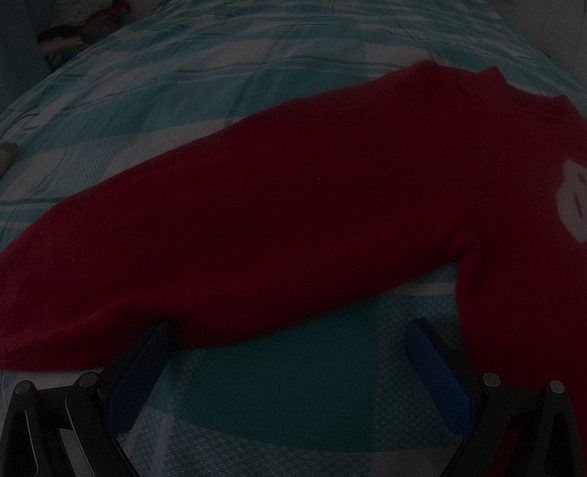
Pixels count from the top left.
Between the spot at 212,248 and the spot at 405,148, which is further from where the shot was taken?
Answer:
spot at 405,148
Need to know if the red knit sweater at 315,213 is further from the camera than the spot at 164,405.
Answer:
Yes.
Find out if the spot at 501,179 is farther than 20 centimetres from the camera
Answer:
No.
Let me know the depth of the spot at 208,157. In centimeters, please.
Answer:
13.6
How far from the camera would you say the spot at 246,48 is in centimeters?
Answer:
24.3
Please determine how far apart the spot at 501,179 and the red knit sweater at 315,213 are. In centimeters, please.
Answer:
11.1
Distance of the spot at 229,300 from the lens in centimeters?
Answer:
9.5
